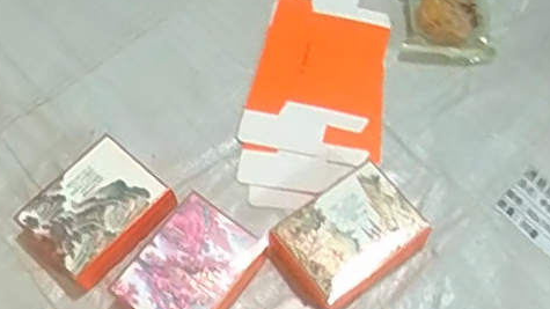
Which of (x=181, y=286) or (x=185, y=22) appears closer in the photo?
(x=181, y=286)

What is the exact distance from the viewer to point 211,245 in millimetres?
667

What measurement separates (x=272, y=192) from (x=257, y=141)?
0.064 m

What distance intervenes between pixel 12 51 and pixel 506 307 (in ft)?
2.125

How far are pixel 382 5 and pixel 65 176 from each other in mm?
437

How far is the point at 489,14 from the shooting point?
0.824 metres

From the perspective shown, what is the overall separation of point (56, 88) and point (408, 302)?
18.94 inches

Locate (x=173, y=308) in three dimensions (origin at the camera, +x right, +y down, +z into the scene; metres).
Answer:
(-0.098, 0.148, 0.639)

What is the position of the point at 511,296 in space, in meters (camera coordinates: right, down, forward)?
(0.243, 0.147, 0.682)

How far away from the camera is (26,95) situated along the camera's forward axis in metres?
0.810

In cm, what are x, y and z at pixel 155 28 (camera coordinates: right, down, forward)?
(-14.8, -15.6, 84.5)

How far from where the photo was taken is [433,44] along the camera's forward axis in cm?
80.8

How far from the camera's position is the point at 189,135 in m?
0.782

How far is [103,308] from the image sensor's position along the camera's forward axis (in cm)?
69.7

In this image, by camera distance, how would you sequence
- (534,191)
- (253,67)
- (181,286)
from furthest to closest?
1. (253,67)
2. (534,191)
3. (181,286)

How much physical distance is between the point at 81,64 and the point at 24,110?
0.287 ft

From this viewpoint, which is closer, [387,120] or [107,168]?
[107,168]

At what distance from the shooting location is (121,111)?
2.638 ft

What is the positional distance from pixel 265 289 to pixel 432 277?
0.174m

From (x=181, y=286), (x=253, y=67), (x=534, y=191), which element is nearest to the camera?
(x=181, y=286)

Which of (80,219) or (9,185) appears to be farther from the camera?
(9,185)

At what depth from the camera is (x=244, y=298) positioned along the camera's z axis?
2.290 feet

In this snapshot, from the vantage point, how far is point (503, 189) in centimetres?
72.9
